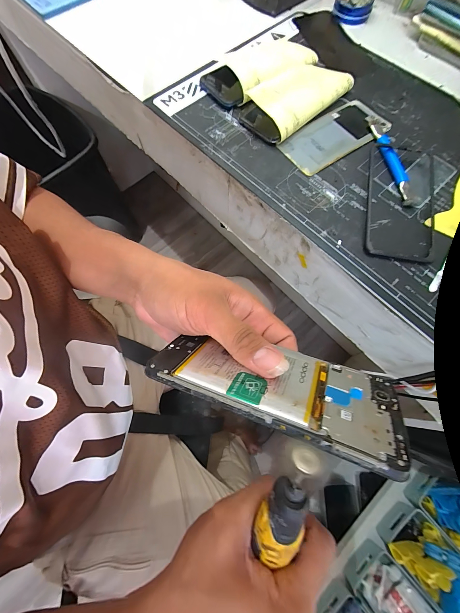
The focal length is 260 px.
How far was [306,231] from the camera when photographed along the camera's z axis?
0.301m

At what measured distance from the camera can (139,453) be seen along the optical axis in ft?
1.289

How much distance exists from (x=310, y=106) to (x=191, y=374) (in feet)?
1.240

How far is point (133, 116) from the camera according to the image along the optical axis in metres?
0.420

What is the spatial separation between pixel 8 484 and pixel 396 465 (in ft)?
0.791

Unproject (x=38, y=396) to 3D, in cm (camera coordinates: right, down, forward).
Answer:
(-15.0, 7.1, 20.2)

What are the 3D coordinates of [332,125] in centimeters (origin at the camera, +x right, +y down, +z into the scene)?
(14.1, -24.9, 35.4)

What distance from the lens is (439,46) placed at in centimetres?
39.6

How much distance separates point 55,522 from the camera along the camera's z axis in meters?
0.250

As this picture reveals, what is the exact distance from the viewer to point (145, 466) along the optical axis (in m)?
0.388

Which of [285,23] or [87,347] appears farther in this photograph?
[285,23]

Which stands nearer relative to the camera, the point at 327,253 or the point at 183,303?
the point at 183,303

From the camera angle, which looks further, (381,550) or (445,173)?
(381,550)

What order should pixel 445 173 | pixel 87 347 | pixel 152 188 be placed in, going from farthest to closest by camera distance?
pixel 152 188 → pixel 445 173 → pixel 87 347

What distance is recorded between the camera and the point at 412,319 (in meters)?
0.265

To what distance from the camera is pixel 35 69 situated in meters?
0.715

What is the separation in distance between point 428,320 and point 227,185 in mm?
287

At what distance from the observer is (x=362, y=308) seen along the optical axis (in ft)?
0.998

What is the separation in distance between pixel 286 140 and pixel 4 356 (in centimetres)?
37.8

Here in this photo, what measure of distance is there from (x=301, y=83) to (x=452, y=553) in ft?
2.854

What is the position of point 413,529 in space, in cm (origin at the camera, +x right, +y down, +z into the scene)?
(40.4, 49.1, 56.7)

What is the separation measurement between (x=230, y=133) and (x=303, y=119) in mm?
98

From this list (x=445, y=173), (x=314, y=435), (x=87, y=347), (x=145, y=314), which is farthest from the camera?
(x=445, y=173)
